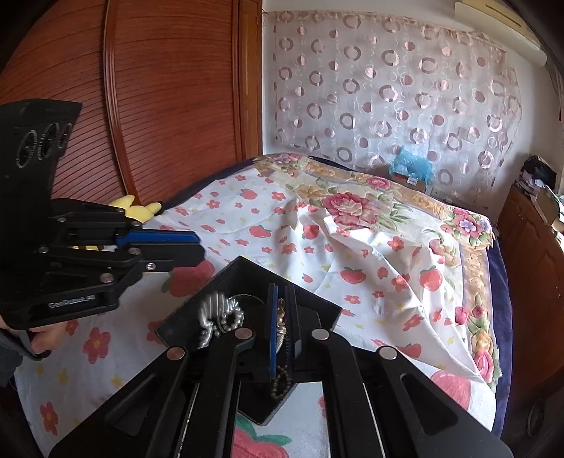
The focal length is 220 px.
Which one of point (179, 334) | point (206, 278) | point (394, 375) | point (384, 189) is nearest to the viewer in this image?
point (394, 375)

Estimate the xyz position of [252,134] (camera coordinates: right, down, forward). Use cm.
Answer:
(-29.3, -104.6, 201.5)

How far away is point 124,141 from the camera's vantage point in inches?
24.28

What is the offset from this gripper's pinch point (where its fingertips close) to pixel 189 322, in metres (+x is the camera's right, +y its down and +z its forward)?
(-0.096, 0.051, 0.070)

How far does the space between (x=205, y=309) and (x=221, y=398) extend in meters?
0.178

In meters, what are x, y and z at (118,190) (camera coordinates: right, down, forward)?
(-0.677, -0.197, 0.705)

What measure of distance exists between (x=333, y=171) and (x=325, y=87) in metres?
0.977

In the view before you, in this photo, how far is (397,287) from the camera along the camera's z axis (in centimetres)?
50.8

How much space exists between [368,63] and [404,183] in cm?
103.1

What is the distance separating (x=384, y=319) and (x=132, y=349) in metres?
0.505

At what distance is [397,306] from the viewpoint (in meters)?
0.465

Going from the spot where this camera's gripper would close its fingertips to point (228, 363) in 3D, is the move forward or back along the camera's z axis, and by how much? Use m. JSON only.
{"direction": "back", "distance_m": 0.066}

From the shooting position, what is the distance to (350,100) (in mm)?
1492

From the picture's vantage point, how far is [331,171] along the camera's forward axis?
1202mm

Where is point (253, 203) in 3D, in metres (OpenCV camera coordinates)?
(-0.114, -0.141, 0.893)

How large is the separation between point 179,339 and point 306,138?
206.1 cm

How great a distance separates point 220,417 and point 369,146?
6.480ft

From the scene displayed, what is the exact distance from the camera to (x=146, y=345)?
7.83 inches

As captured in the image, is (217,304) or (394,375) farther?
(217,304)

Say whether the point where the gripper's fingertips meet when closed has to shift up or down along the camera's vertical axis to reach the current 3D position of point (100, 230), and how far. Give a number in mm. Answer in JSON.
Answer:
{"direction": "up", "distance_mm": 42}

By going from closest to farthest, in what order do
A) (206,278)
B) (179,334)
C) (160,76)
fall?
(179,334) → (206,278) → (160,76)

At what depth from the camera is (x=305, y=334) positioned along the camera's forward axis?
83 mm

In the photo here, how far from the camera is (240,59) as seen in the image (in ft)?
2.897

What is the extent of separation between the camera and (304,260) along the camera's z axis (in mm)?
672

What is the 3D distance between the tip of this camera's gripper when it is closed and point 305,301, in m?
0.083

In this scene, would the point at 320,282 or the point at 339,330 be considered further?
the point at 320,282

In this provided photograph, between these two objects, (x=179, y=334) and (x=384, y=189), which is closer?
(x=179, y=334)
